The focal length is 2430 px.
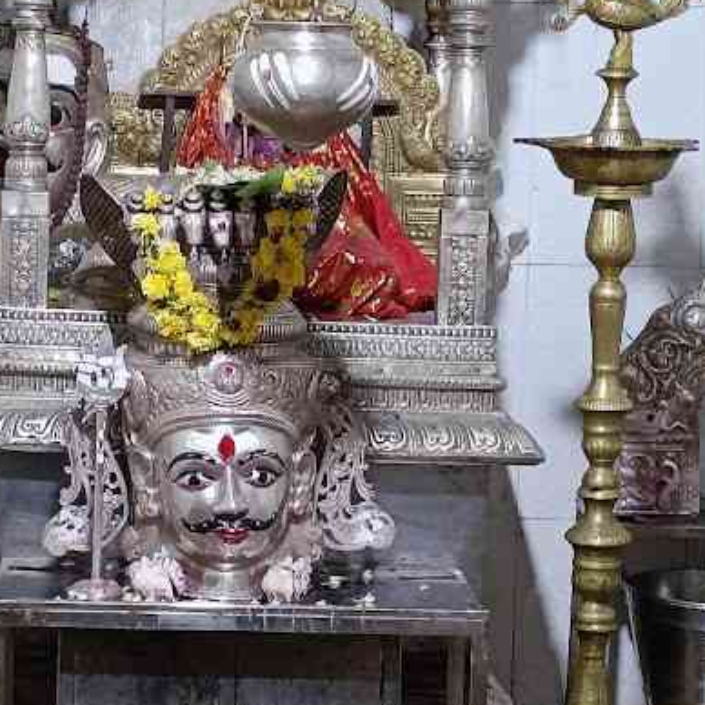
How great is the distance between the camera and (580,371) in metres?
7.04

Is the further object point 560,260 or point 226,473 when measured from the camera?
point 560,260

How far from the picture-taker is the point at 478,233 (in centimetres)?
596

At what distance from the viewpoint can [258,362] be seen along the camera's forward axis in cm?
552

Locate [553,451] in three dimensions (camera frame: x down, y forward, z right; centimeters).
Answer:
(29, 705, 58)

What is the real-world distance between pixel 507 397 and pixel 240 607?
1.81 meters

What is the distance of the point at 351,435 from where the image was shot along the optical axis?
18.7 feet

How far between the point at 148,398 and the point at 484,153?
111 cm

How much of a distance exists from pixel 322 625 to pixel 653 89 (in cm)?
226

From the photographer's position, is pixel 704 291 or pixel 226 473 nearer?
pixel 226 473

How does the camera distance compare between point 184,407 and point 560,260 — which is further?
point 560,260

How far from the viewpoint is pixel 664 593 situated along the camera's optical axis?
665cm

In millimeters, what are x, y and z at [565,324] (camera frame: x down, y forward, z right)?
(-80, 6999, 609)

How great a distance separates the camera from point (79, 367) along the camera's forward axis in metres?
5.51

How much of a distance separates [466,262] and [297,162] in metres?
0.50

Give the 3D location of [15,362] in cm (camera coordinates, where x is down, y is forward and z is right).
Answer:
(2, 584, -81)

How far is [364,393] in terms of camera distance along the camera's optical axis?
19.4 ft

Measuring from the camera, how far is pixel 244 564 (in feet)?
18.1

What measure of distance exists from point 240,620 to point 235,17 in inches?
77.5

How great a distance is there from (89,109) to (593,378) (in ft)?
5.32

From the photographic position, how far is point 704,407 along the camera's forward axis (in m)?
6.84
